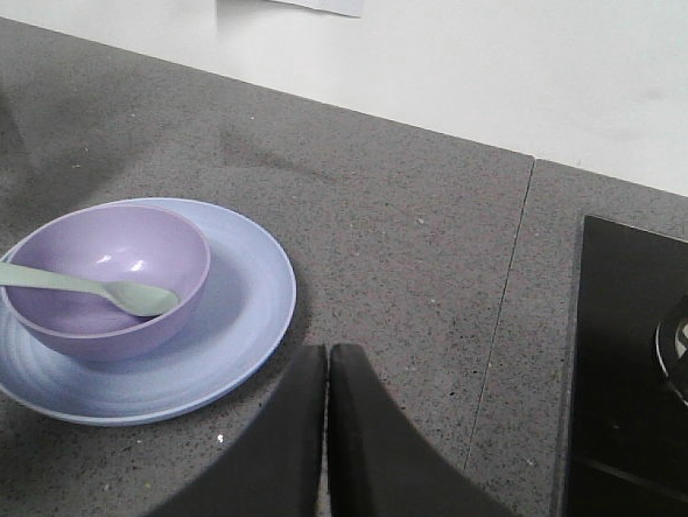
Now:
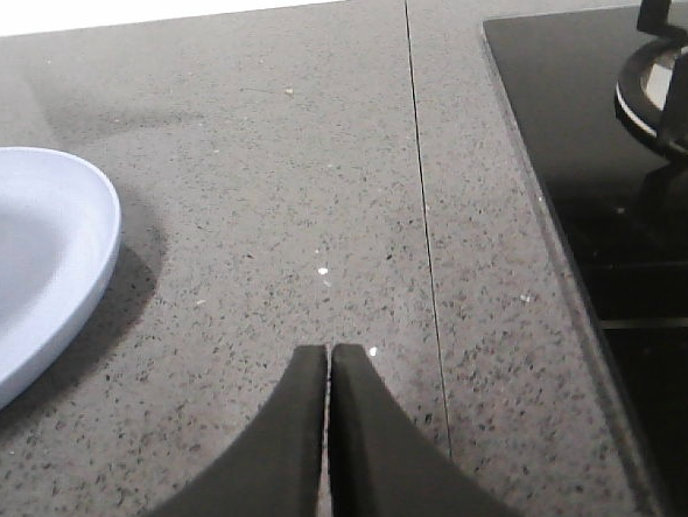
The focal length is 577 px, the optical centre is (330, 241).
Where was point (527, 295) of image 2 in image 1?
[531, 460]
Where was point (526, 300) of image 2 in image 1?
[529, 463]
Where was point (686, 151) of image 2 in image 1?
[683, 398]
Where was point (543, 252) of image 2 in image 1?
[554, 434]
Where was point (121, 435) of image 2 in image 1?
hidden
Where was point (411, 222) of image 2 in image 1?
[474, 372]
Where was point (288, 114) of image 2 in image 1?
[415, 242]
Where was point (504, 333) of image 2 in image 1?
[507, 480]
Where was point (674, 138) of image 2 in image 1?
[678, 387]
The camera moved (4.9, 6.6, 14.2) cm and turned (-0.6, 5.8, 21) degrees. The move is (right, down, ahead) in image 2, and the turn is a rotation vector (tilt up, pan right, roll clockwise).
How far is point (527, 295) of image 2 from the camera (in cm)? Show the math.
Same point in image 1: (531, 460)
Lens distortion: small
With the camera's turn undone = (531, 460) rotated by (0.6, -5.8, -21) degrees = (529, 373)
Disparity in y = 373 - 295 = 78 px
Pixels from centre = 373 - 241 = 132 px
Depth = (focal length · move down - pixels from centre · move ahead) / disparity = (577 · 6.6 - 132 · 14.2) / 78 = (3808.2 - 1874.4) / 78 = 1933.8 / 78 = 24.8 cm
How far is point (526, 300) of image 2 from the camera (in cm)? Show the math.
Same point in image 1: (529, 463)
Lens distortion: small
With the camera's turn undone = (529, 463) rotated by (0.6, -5.8, -21) degrees = (528, 376)
Disparity in y = 376 - 300 = 76 px
Pixels from centre = 376 - 241 = 135 px
Depth = (focal length · move down - pixels from centre · move ahead) / disparity = (577 · 6.6 - 135 · 14.2) / 76 = (3808.2 - 1917) / 76 = 1891.2 / 76 = 24.9 cm
